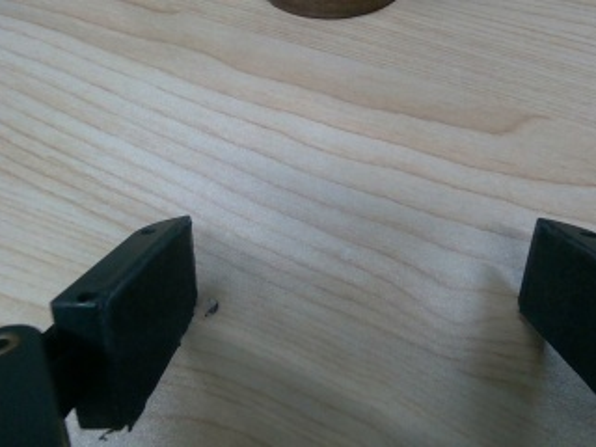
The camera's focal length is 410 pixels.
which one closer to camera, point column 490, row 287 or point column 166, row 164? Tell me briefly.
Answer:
Pretty sure it's point column 490, row 287.
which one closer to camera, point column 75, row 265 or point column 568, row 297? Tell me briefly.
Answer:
Pretty sure it's point column 568, row 297.
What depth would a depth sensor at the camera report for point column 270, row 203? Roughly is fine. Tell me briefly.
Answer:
Roughly 115 mm.
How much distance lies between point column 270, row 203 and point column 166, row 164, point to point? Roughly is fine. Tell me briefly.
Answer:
They're about 35 mm apart.
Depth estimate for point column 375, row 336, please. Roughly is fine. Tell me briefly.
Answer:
About 97 mm.
